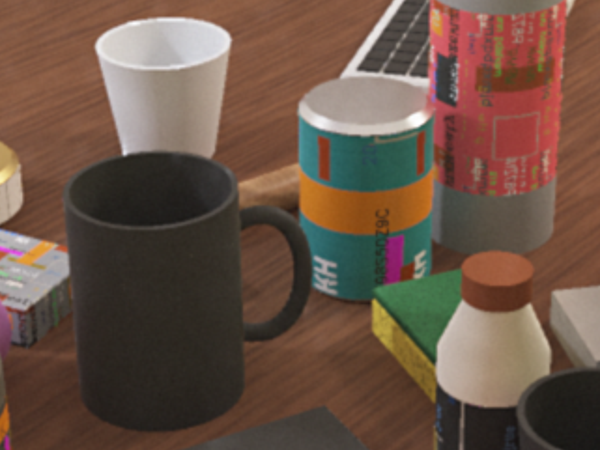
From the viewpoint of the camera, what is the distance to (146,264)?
82.9cm

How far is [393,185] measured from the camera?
946 mm

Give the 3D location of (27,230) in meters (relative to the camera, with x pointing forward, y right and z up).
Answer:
(1.066, -0.166, -0.003)

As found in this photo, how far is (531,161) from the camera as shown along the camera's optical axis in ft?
3.299

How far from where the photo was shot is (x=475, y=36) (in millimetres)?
968

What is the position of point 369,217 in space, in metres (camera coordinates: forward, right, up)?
(0.952, 0.037, 0.004)

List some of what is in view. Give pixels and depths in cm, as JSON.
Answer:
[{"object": "bottle", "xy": [500, 15], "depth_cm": 95.9}]

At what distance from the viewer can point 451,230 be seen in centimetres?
103.2

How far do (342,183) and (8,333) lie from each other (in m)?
0.195

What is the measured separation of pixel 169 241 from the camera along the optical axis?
82.5cm

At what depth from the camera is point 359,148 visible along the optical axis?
933mm

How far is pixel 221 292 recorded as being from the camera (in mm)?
856
